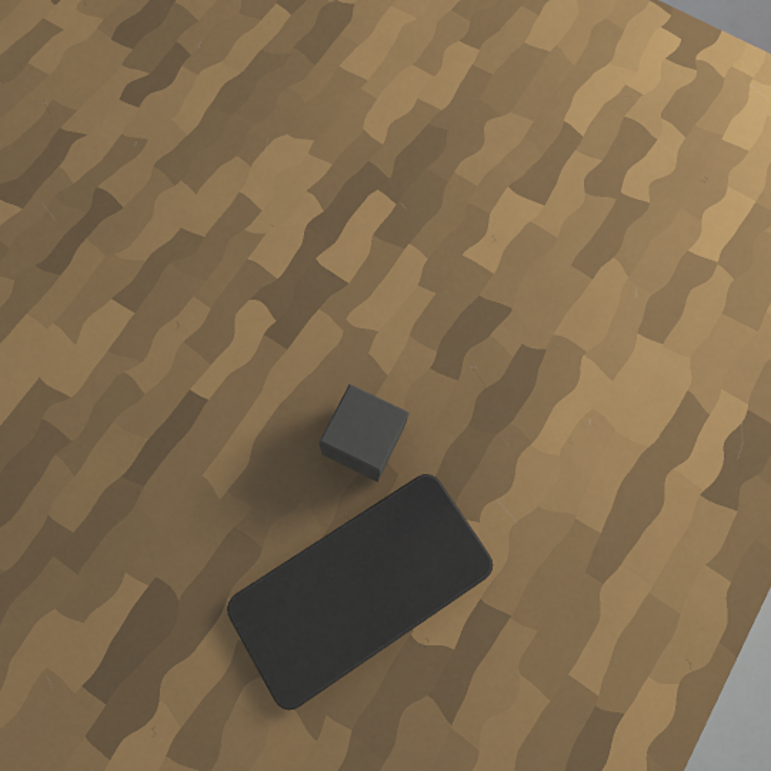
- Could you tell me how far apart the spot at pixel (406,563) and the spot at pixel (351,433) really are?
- 8.2cm.
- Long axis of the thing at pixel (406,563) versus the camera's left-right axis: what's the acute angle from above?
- 33 degrees.
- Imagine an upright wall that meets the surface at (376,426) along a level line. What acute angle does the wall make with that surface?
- 90 degrees.
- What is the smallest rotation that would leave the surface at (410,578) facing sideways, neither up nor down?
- 90 degrees.
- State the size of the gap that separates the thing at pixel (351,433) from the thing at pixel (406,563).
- 1.0cm.
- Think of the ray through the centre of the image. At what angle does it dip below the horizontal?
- 73 degrees.
